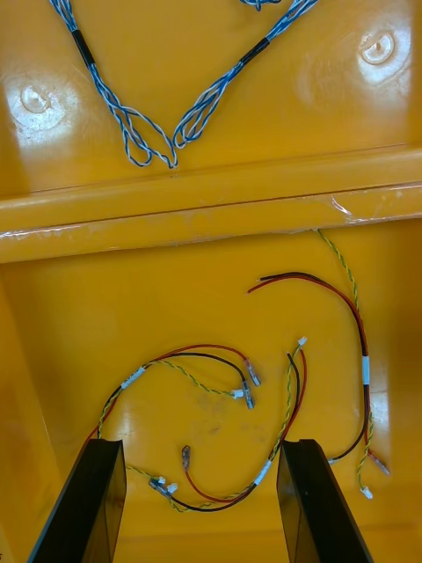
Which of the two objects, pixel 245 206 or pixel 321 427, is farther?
pixel 321 427

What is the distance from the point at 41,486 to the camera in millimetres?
274

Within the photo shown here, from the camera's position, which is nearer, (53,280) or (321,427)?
(53,280)

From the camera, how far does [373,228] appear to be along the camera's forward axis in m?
0.227

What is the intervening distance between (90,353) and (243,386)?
11.7 cm

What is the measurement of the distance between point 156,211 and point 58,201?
4.8cm

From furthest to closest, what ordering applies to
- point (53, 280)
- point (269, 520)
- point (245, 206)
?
point (269, 520) → point (53, 280) → point (245, 206)

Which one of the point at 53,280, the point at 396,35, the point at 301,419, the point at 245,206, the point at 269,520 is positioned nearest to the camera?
the point at 245,206

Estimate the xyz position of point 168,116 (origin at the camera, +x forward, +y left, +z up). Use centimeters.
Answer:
(21.3, 2.2, 10.2)

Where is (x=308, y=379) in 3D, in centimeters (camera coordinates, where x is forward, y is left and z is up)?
(25.8, -7.8, -7.3)

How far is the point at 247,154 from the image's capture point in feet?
0.715

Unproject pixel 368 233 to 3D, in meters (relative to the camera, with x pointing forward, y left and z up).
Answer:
(0.228, -0.109, 0.031)

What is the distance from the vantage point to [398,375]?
25.5 centimetres

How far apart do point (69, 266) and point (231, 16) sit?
0.606 feet

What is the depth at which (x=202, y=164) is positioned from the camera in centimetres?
22.0

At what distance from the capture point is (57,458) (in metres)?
0.288

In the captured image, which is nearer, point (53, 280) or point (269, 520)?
point (53, 280)

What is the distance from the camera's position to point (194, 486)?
0.288 meters

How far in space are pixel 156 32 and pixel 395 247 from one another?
0.200 m

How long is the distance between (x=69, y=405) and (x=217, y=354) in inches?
4.96

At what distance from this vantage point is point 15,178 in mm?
228

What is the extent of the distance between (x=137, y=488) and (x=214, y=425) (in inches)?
3.63

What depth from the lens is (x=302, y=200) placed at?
6.39 inches
